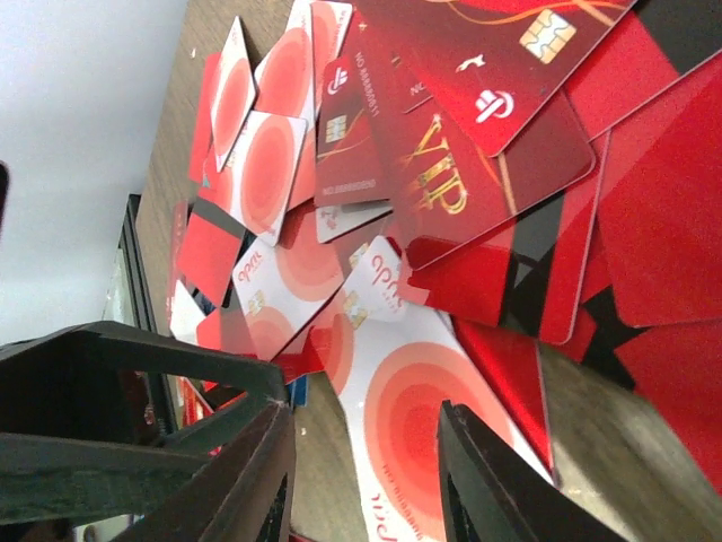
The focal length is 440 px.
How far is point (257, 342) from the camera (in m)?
0.196
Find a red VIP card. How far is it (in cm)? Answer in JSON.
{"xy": [666, 38], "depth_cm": 8.1}
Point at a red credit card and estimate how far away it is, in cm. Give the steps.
Pixel: (662, 172)
Edge pixels: (660, 96), (660, 324)
Apparent size = 324 - 96 = 228 px
Physical size: about 4.3 cm
Depth = focal length * physical size / apparent size = 440 * 4.3 / 228 = 8.3 cm
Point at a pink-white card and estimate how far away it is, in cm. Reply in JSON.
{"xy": [231, 89], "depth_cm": 24.9}
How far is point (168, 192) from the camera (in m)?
0.368
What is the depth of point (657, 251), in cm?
8.1
